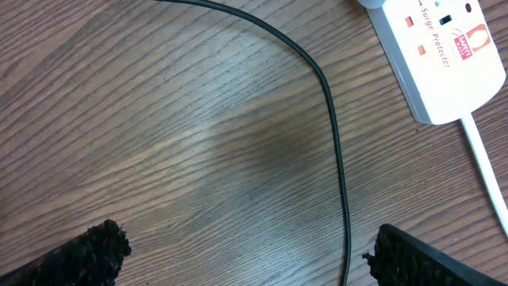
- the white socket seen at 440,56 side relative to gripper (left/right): Right.
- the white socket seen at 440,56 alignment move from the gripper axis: Right by 13.8 cm / up by 5.1 cm.
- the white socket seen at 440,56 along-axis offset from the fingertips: 12.5 cm.
